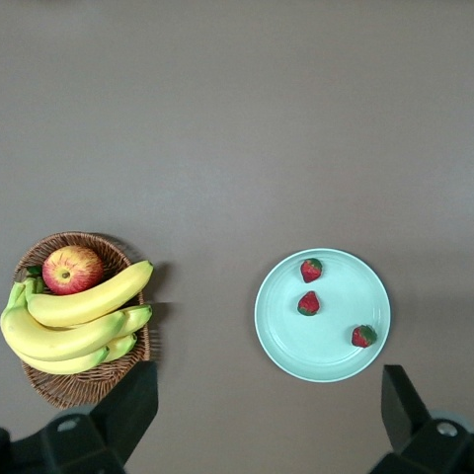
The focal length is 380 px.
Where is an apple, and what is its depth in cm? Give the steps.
Location: (72, 269)
Endpoints: (65, 247), (79, 291)
Size in the image = sqrt((79 - 65)^2 + (291 - 247)^2) = 46 px
Real size ≈ 6.5 cm
Depth = focal length * real size / size in the image = 380 * 6.5 / 46 = 53.7 cm
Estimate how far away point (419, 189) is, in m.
0.568
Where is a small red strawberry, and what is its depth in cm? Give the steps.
Location: (364, 336)
Endpoints: (352, 336), (376, 336)
Size in the image = 376 - 352 = 24 px
Real size ≈ 3.6 cm
Depth = focal length * real size / size in the image = 380 * 3.6 / 24 = 57.0 cm
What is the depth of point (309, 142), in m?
0.573
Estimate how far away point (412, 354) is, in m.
0.580
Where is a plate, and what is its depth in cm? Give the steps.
Location: (312, 348)
Endpoints: (255, 315), (389, 315)
Size in the image = 389 - 255 = 134 px
Real size ≈ 19.8 cm
Depth = focal length * real size / size in the image = 380 * 19.8 / 134 = 56.1 cm
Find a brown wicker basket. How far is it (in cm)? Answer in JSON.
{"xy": [86, 387], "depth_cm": 59.7}
